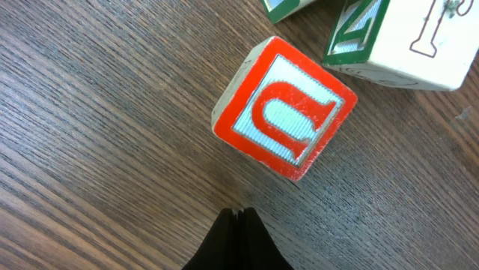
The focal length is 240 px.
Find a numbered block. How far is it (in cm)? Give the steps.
Pixel: (285, 105)
Endpoints: (248, 154), (314, 62)
Size in the image = sqrt((314 - 248)^2 + (154 - 62)^2) = 113 px
Actual size ≈ 3.0 cm
Distance = focal length * actual size / size in the image = 240 * 3.0 / 113 = 6.4 cm
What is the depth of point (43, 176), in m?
0.09
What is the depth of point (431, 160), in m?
0.11
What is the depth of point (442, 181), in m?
0.11
